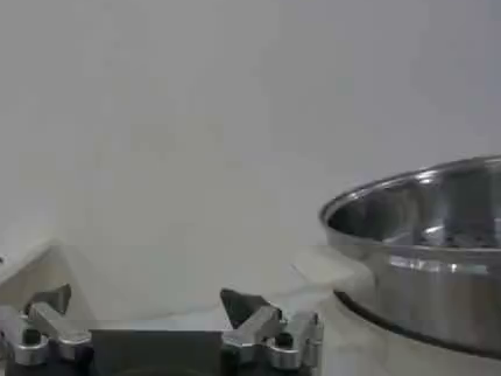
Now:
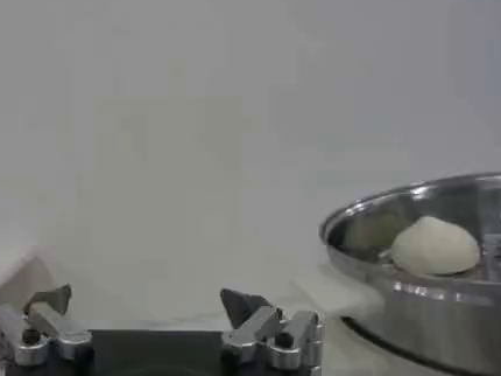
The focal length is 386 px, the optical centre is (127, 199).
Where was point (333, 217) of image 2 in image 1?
[335, 201]
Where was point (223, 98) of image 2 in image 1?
[235, 89]
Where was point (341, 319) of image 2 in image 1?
[335, 294]
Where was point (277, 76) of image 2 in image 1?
[290, 65]
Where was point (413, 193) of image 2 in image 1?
[417, 178]
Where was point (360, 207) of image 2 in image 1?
[364, 191]
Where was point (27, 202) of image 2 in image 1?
[46, 193]
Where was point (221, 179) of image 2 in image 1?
[234, 169]
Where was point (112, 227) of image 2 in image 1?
[127, 216]
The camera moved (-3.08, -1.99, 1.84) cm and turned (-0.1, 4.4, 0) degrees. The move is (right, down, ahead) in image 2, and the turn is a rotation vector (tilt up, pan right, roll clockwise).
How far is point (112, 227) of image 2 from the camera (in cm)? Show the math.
In image 1: (127, 216)
Lens distortion: small
With the camera's turn undone = (127, 216) rotated by (0.1, -4.4, 0) degrees = (97, 215)
Parallax in x = 97 - 112 = -15 px
Pixels from centre = 97 - 127 = -30 px
Depth = (focal length * move right - pixels from centre * move ahead) / parallax = (386 * (-3.08) - (-30) * 1.84) / (-15) = (-1188.88 - (-55.2)) / (-15) = -1133.68 / (-15) = 75.6 cm
